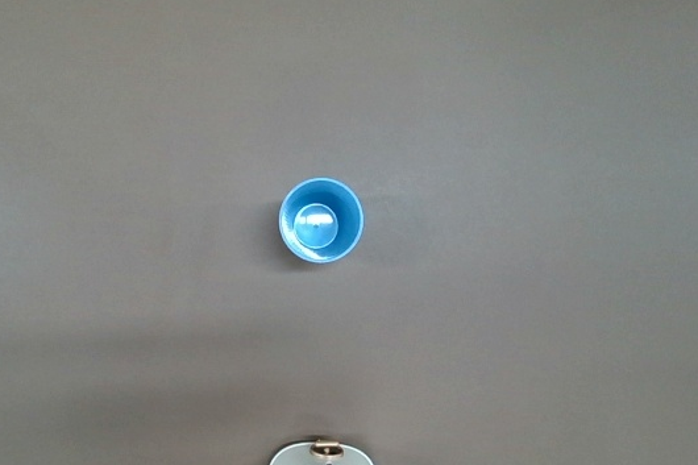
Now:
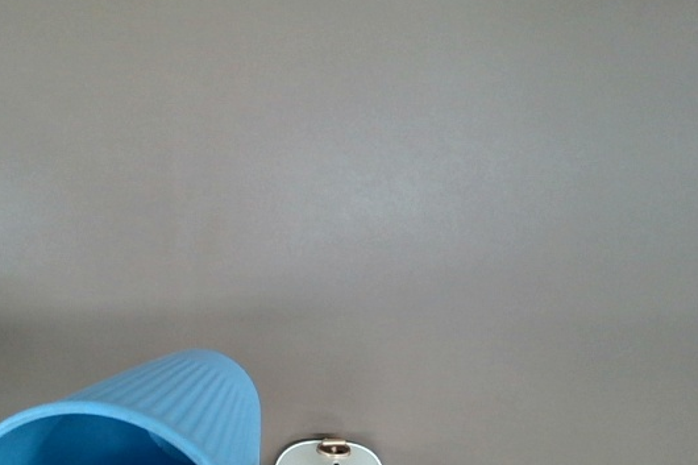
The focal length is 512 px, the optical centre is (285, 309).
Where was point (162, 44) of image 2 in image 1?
[161, 51]
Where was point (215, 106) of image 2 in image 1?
[212, 112]
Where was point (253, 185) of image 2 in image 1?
[249, 189]
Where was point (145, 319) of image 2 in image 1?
[141, 321]
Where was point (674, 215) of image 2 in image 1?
[659, 222]
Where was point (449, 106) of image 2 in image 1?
[440, 114]
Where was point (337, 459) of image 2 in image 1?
[330, 459]
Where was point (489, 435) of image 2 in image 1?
[480, 437]
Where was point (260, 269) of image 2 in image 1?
[254, 272]
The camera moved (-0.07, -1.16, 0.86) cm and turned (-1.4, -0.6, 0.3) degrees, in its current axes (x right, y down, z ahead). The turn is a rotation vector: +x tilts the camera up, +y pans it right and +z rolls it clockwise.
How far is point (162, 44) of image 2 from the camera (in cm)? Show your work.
Same point in image 1: (161, 51)
Lens distortion: small
Corrected for the turn = (161, 51) rotated by (1.4, 0.6, -0.3) degrees = (164, 36)
Parallax in y = 36 − 44 = -8 px, too small to triangulate
Estimated depth ≈ 57.1 cm
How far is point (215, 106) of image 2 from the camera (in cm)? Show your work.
Same point in image 1: (212, 112)
Lens distortion: small
Corrected for the turn = (212, 112) rotated by (1.4, 0.6, -0.3) degrees = (216, 98)
Parallax in y = 98 − 106 = -8 px, too small to triangulate
Estimated depth ≈ 58.0 cm
